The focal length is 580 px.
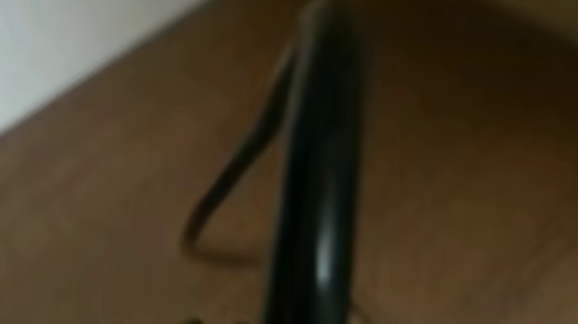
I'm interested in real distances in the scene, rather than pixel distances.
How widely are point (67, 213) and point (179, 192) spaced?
3.89 inches

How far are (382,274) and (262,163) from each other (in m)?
0.132

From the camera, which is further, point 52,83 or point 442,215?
point 52,83

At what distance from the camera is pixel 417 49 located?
1.778 feet

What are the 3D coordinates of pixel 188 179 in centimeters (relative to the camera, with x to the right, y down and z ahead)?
(-8.6, 1.5, 48.6)

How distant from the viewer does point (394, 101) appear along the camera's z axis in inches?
20.11

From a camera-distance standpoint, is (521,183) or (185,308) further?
(521,183)

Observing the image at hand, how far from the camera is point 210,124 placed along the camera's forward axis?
0.517 meters

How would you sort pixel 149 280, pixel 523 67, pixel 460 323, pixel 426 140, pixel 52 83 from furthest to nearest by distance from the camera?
pixel 52 83
pixel 523 67
pixel 426 140
pixel 149 280
pixel 460 323

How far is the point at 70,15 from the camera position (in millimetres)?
523

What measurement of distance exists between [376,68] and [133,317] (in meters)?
0.297

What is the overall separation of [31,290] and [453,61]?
0.405m

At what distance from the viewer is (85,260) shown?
45.2cm

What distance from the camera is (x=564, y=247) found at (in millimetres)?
422

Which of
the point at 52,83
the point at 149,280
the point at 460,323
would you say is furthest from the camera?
the point at 52,83

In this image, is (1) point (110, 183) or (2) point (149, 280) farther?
(1) point (110, 183)

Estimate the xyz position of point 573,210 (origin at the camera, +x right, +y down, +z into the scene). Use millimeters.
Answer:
(199, 34, 437)

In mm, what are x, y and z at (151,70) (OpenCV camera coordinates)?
(-138, -91, 566)

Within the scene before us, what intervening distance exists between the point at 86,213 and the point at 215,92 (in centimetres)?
16.2

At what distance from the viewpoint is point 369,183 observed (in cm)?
46.5

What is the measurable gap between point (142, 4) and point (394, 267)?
1.166ft

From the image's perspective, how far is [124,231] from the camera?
46.3cm

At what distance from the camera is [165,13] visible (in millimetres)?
599
